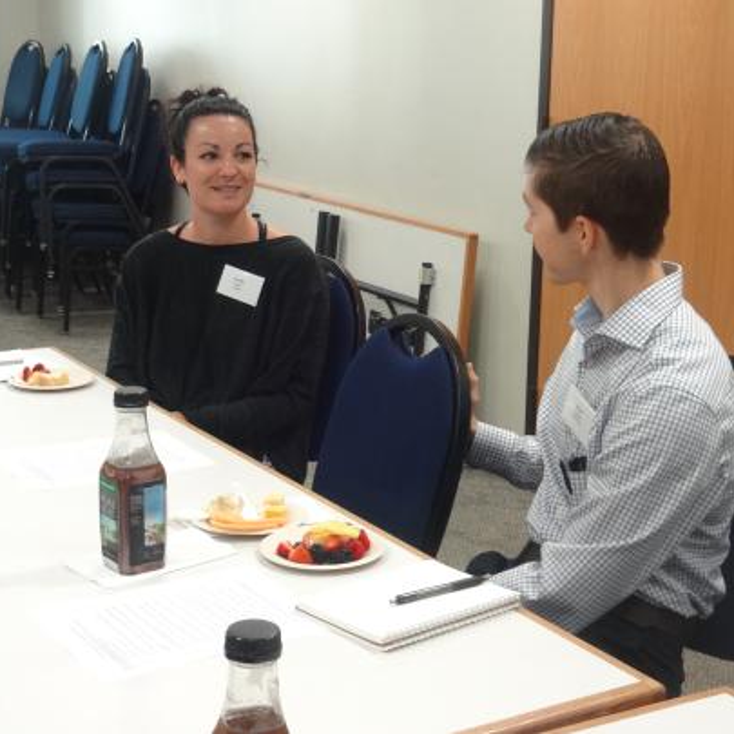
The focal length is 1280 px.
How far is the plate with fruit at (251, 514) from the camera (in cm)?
176.2
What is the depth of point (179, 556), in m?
1.636
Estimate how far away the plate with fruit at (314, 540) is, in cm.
165.0
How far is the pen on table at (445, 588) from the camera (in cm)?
150.9
